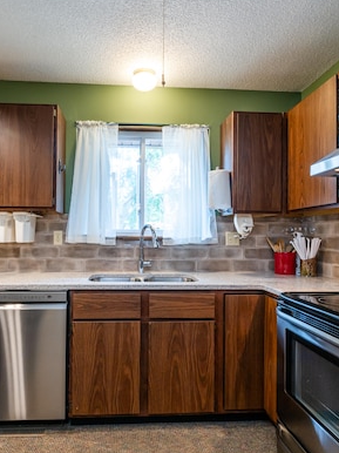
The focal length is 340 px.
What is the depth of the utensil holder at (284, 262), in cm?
262.3
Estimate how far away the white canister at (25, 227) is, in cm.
254.1
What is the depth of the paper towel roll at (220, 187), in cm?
253.1
